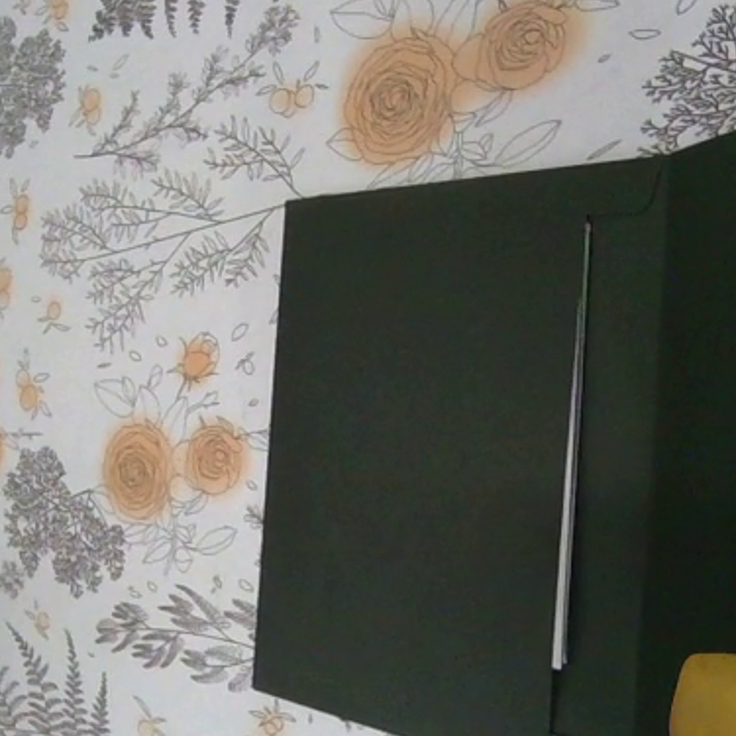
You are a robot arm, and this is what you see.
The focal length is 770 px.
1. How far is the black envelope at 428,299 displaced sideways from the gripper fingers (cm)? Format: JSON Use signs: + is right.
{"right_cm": 4.6}
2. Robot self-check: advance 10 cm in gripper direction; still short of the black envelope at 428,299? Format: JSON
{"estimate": true}
